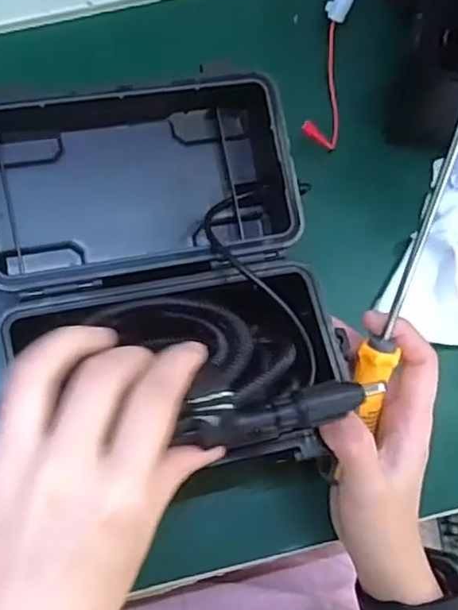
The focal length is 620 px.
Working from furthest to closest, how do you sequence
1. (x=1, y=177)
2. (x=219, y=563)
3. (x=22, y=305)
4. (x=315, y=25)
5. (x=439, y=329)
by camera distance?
(x=315, y=25) → (x=439, y=329) → (x=219, y=563) → (x=1, y=177) → (x=22, y=305)

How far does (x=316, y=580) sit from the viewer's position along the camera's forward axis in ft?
1.69

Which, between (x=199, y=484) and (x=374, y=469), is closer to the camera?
(x=374, y=469)

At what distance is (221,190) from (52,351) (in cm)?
17.8

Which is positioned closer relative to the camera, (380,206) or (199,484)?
(199,484)

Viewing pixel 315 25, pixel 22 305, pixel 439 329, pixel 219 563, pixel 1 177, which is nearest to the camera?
pixel 22 305

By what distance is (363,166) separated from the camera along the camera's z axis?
0.47 m

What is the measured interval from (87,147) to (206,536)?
252 mm

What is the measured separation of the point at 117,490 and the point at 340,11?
38.6 cm

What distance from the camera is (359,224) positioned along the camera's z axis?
18.50 inches

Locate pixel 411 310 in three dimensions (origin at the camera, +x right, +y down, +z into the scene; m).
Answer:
(0.122, 0.006, 0.446)

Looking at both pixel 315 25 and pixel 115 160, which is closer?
pixel 115 160

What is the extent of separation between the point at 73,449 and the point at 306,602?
1.138 ft

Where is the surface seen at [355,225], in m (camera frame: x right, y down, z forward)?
(0.088, -0.054, 0.471)

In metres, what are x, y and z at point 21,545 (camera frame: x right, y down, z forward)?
(-0.076, 0.088, 0.212)

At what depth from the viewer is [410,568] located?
0.34 m

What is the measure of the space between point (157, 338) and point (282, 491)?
0.14 meters

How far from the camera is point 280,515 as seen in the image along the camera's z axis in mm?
388

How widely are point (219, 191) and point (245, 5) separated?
17.9cm

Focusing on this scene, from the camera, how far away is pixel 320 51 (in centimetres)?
48.2

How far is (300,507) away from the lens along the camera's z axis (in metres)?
0.39

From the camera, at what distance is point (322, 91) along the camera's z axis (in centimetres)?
47.4

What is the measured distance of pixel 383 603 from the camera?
13.98 inches
